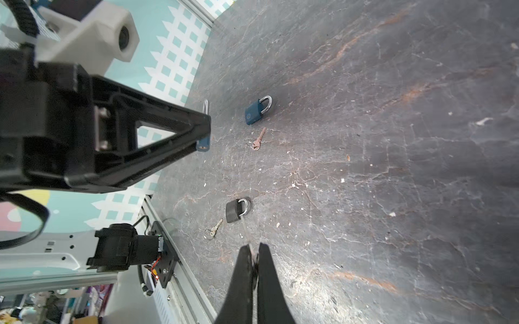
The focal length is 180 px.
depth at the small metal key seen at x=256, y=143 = 33 cm
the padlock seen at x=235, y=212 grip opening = 4 cm
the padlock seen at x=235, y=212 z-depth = 30 cm
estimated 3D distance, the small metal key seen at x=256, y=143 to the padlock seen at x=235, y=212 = 12 cm
